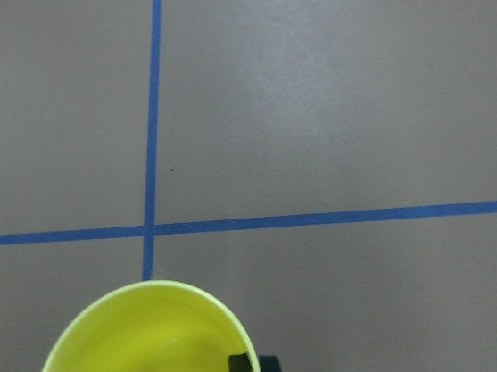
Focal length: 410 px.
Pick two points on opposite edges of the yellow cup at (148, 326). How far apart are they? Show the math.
Physical size ~ 7.2 cm
Edges: (69, 326), (242, 326)
Apparent size = 242 - 69 = 173 px
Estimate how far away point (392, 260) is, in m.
0.347
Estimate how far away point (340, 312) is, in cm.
34.1
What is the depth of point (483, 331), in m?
0.322
